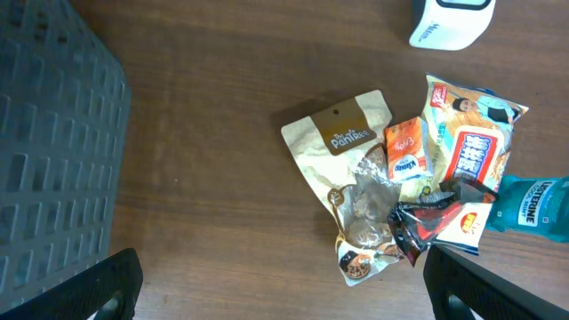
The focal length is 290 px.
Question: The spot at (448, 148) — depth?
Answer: 37.5 cm

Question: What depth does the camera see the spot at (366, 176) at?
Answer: 37.4 cm

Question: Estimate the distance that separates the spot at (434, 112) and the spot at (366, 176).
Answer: 11.8 cm

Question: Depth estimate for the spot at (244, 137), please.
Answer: 40.2 cm

